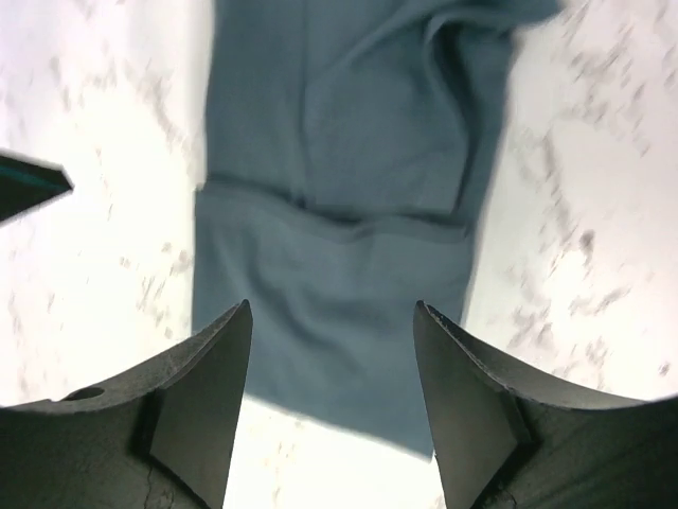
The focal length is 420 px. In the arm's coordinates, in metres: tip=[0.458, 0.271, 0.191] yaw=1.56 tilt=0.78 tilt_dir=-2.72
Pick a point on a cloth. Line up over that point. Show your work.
Cloth: pixel (354, 111)
Spot straight below the gripper: (422, 247)
Error right in the picture ≈ -0.049 m
Error up in the picture ≈ 0.096 m
Picture right, in the arm's axes = (cos(yaw), sin(yaw)) = (cos(1.56), sin(1.56)) = (0.011, 1.000)
Picture up, in the arm's axes = (-sin(yaw), cos(yaw)) = (-1.000, 0.011)
Move = error right × picture right + error up × picture up = -0.049 × (0.011, 1.000) + 0.096 × (-1.000, 0.011) = (-0.097, -0.048) m
New position = tip + move = (0.458, 0.271) + (-0.097, -0.048) = (0.361, 0.223) m
Length of the move = √((-0.097)² + (-0.048)²) = 0.108 m
Already lined up (within 0.02 m)? 0.108 ≥ 0.02, so no
